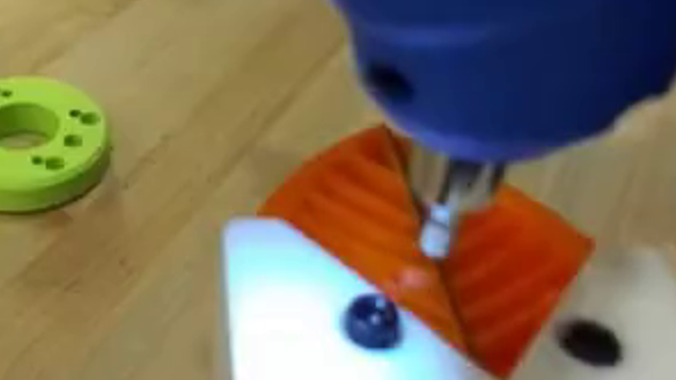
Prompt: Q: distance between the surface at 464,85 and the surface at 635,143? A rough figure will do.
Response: 0.44 metres.

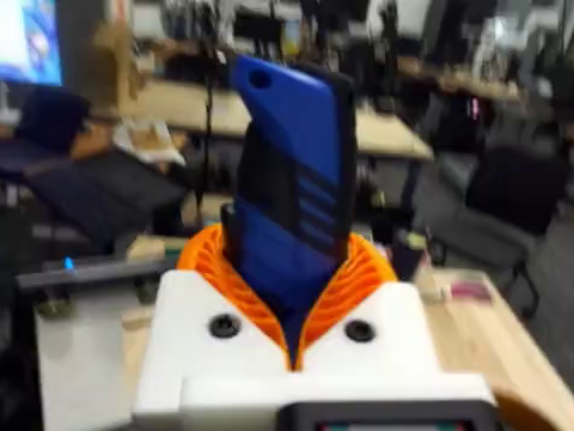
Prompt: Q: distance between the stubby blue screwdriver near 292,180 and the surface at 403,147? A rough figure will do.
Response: 2.25 metres.

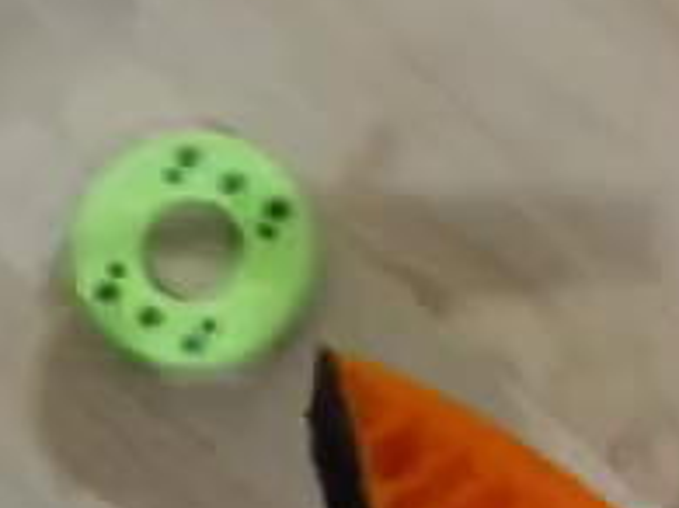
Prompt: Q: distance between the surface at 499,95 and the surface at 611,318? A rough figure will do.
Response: 0.09 metres.

